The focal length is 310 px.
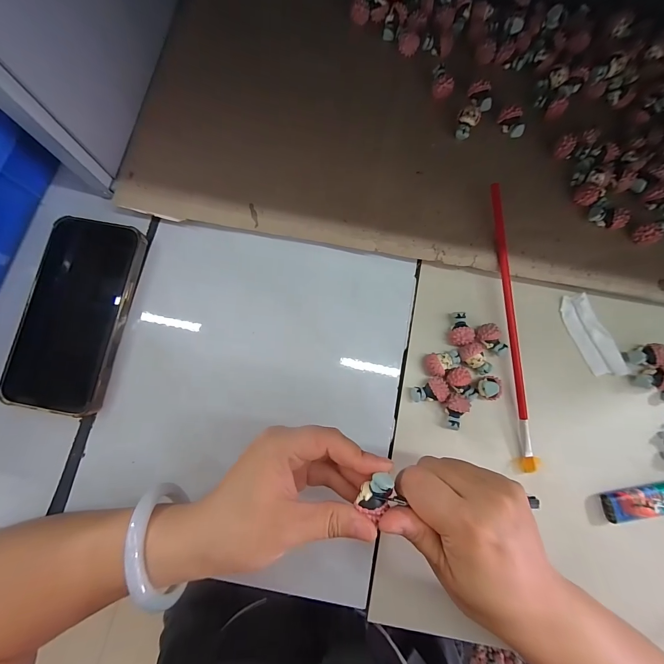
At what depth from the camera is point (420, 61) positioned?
0.305 m

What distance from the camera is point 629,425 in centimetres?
27.1

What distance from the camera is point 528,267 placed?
27.4 centimetres

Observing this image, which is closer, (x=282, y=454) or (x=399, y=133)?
(x=282, y=454)

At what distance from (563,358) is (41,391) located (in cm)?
50.5

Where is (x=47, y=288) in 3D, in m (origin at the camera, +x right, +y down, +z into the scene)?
(-0.278, -0.043, 0.300)

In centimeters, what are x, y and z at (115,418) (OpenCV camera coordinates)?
(-18.1, 7.3, 25.8)

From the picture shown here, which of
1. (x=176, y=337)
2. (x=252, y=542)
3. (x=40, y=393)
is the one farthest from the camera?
(x=40, y=393)

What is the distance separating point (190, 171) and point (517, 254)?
301mm

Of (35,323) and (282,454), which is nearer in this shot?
(282,454)

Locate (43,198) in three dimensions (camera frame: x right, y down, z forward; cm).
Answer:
(-27.2, -12.6, 28.9)

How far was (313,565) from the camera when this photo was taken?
9.50 inches

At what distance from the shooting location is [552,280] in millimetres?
274

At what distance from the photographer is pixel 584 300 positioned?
0.909 feet

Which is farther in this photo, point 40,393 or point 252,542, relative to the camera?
point 40,393

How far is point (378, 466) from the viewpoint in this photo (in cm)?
17.2

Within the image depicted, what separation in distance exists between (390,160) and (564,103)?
0.173 metres

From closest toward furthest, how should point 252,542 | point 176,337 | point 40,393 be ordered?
point 252,542 < point 176,337 < point 40,393

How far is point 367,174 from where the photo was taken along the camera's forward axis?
284 mm

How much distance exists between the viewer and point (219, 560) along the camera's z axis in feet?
0.527

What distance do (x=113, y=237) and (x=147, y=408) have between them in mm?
216

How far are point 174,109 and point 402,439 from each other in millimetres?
358

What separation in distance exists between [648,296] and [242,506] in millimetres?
363
